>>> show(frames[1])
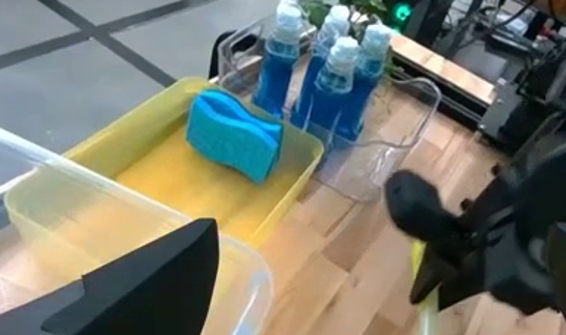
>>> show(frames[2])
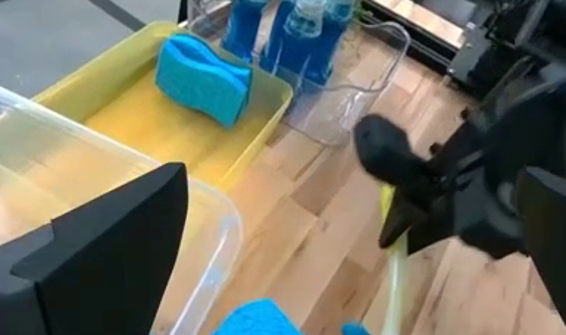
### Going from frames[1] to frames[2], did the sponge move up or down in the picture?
Up

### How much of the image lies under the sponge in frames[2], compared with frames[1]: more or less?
More

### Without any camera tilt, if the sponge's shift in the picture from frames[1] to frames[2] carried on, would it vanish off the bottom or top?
Top

